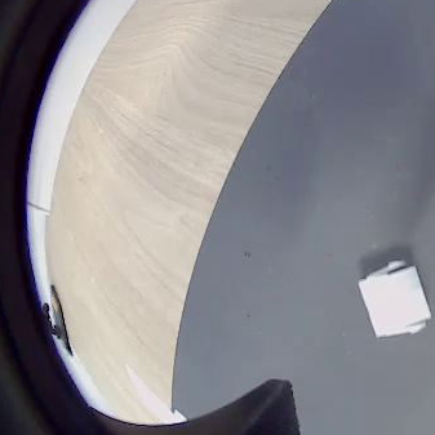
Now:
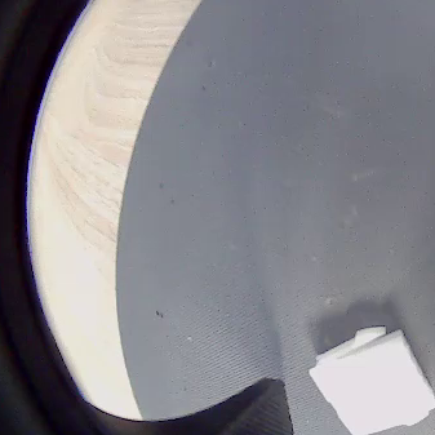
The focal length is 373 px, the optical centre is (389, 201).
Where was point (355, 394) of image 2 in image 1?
[383, 302]
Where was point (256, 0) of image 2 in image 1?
[342, 58]
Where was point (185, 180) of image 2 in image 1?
[289, 166]
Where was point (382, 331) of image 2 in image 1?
[405, 263]
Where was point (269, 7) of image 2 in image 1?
[351, 66]
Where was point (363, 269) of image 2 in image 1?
[397, 228]
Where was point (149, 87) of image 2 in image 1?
[257, 100]
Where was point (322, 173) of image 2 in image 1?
[380, 173]
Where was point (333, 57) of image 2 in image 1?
[391, 108]
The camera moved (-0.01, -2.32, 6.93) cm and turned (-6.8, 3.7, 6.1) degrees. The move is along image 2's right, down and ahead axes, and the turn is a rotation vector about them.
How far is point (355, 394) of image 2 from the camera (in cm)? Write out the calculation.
In image 1: (383, 302)
Lens distortion: too large to triangulate
Estimated depth ≈ 7.6 cm
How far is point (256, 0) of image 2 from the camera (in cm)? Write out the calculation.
In image 1: (342, 58)
Lens distortion: too large to triangulate
Estimated depth ≈ 9.0 cm
